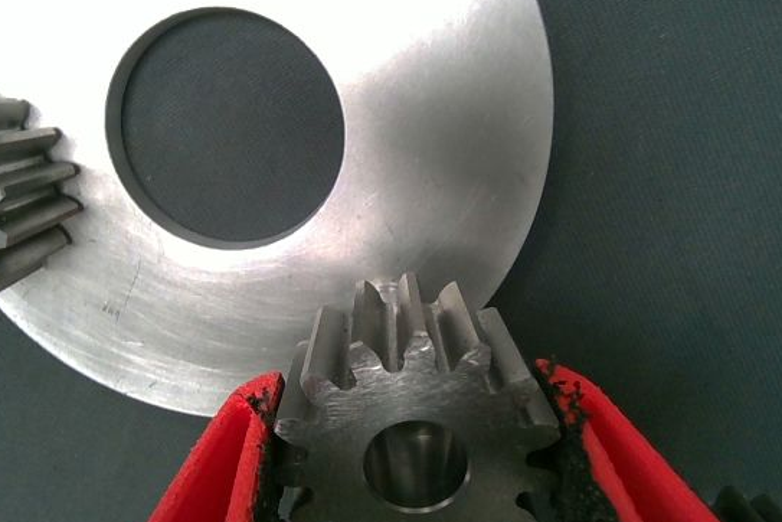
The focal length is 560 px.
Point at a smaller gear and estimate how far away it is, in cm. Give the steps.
Pixel: (416, 454)
Edges: (287, 447), (546, 399)
Apparent size = √((546 − 287)² + (447 − 399)²) = 263 px
True size ≈ 3.9 cm
Depth = focal length × true size / apparent size = 560 × 3.9 / 263 = 8.3 cm
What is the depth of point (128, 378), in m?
0.132
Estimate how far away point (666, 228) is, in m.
0.129
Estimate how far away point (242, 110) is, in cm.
12.0
